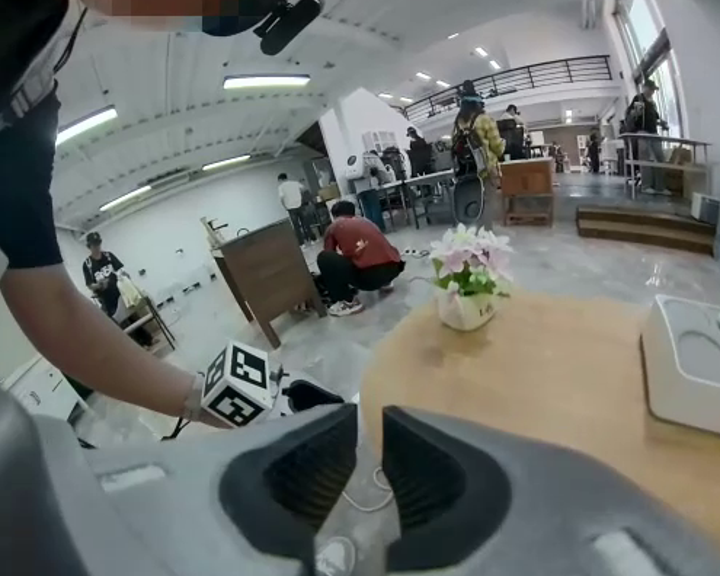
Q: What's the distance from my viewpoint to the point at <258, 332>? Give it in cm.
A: 182.6 centimeters or so.
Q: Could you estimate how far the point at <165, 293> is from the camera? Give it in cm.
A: The point at <165, 293> sits about 456.8 centimeters away.
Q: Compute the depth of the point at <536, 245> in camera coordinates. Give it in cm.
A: The depth is 175.7 centimeters.
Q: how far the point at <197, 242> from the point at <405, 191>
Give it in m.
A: Best guess: 5.184 meters.
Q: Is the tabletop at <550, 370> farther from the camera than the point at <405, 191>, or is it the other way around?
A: The point at <405, 191>, it's more distant.
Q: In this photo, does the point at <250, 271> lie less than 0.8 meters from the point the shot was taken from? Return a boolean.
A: false
